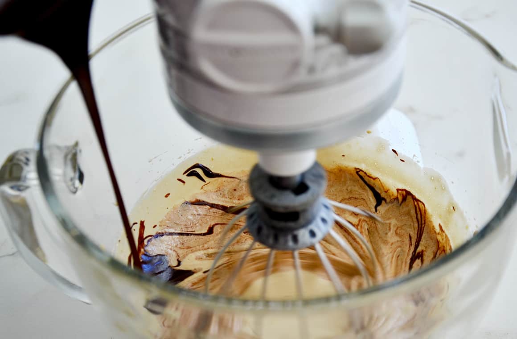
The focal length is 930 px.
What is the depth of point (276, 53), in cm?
41.3
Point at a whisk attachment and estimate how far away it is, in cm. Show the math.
Location: (294, 226)
Edge pixels: (232, 218), (367, 241)
Span in pixels = sqrt((367 - 232)^2 + (241 - 218)^2) = 137 px
Real span: about 7.8 cm
Distance from the camera = focal length * real span / span in pixels = 930 * 7.8 / 137 = 52.9 cm
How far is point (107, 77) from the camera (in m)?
0.623
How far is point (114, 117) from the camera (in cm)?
63.8
